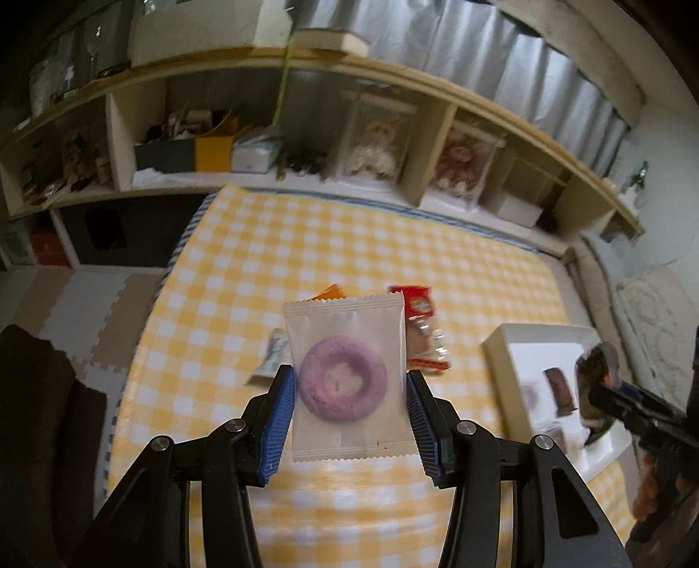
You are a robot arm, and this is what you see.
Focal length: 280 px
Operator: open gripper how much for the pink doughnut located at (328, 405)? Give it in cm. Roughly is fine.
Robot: 4
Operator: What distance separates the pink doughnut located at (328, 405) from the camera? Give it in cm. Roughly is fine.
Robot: 11
